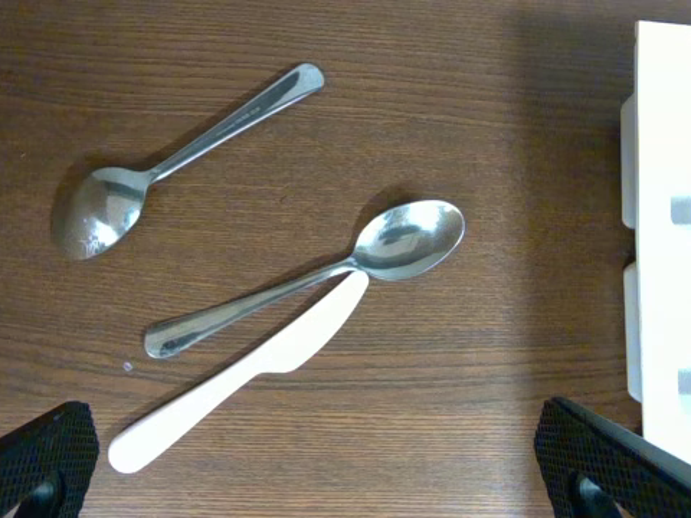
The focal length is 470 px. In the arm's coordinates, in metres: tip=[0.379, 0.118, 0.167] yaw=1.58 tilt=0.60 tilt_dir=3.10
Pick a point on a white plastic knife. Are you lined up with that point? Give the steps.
White plastic knife: pixel (281, 354)
Going straight down, the gripper lands at: (308, 360)
Error right in the picture ≈ -0.015 m
Error up in the picture ≈ 0.004 m
Picture right, in the arm's axes = (cos(yaw), sin(yaw)) = (cos(1.58), sin(1.58)) = (-0.009, 1.000)
Picture up, in the arm's axes = (-sin(yaw), cos(yaw)) = (-1.000, -0.009)
Move = error right × picture right + error up × picture up = -0.015 × (-0.009, 1.000) + 0.004 × (-1.000, -0.009) = (-0.004, -0.015) m
New position = tip + move = (0.379, 0.118) + (-0.004, -0.015) = (0.375, 0.103) m
Length of the move = √((-0.004)² + (-0.015)²) = 0.016 m
Lined up (within 0.02 m)? 0.016 < 0.02, so yes
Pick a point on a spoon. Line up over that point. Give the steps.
Spoon: pixel (409, 238)
Going straight down, the gripper lands at: (308, 360)
Error right in the picture ≈ 0.060 m
Error up in the picture ≈ 0.072 m
Picture right, in the arm's axes = (cos(yaw), sin(yaw)) = (cos(1.58), sin(1.58)) = (-0.009, 1.000)
Picture up, in the arm's axes = (-sin(yaw), cos(yaw)) = (-1.000, -0.009)
Move = error right × picture right + error up × picture up = 0.060 × (-0.009, 1.000) + 0.072 × (-1.000, -0.009) = (-0.073, 0.059) m
New position = tip + move = (0.379, 0.118) + (-0.073, 0.059) = (0.306, 0.177) m
Length of the move = √((-0.073)² + 0.059²) = 0.094 m
Lined up already (within 0.02 m)? 0.094 ≥ 0.02, so no
